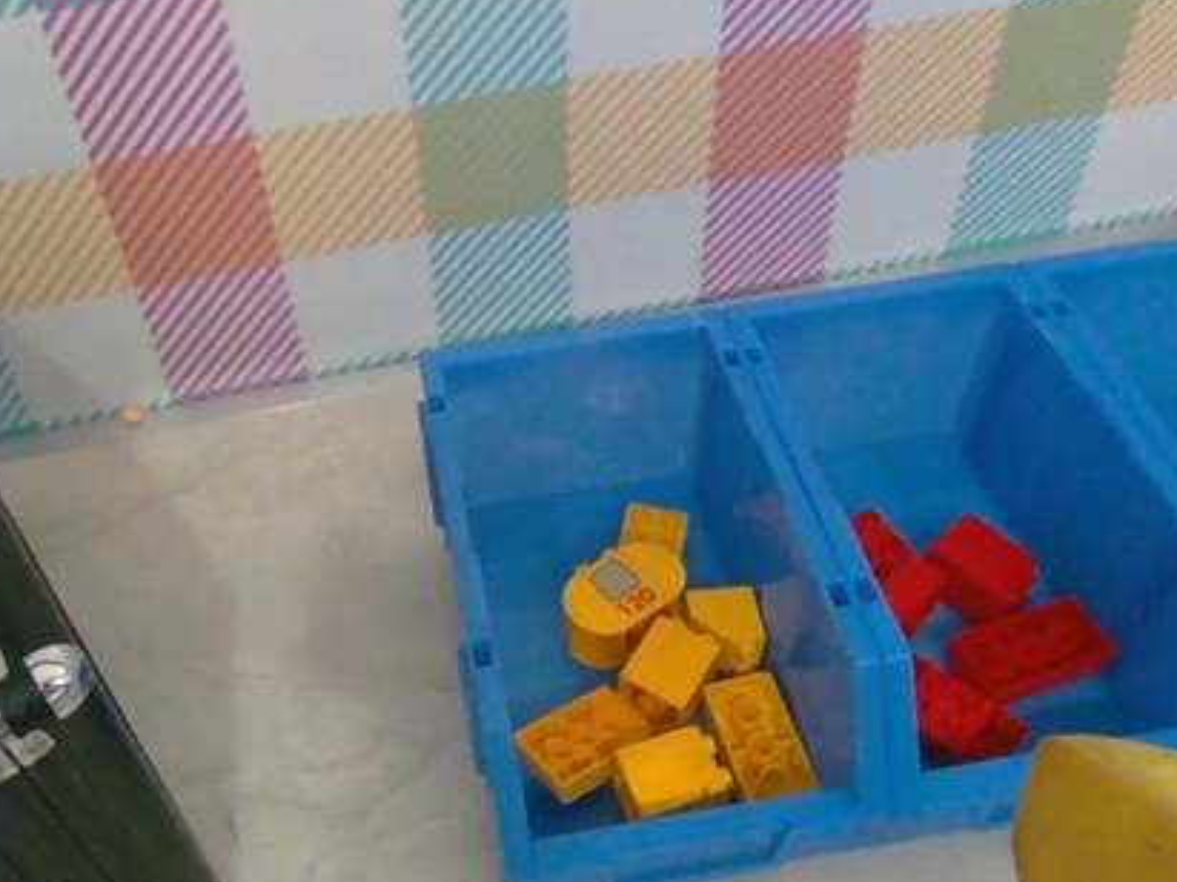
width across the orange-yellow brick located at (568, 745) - 3.5cm
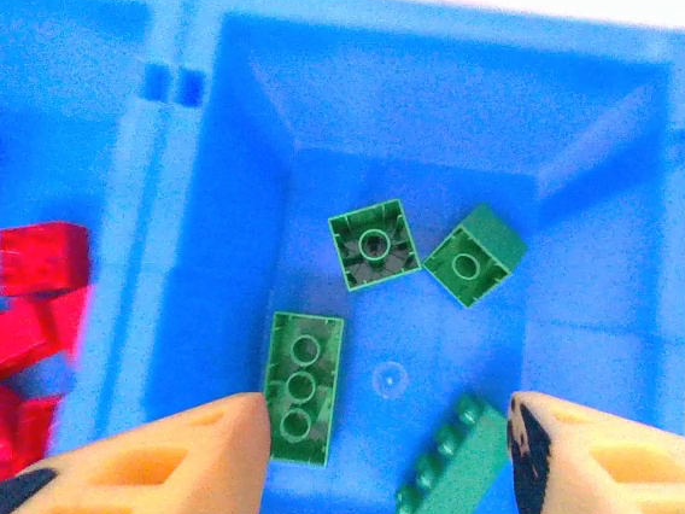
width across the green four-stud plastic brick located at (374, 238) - 3.2cm
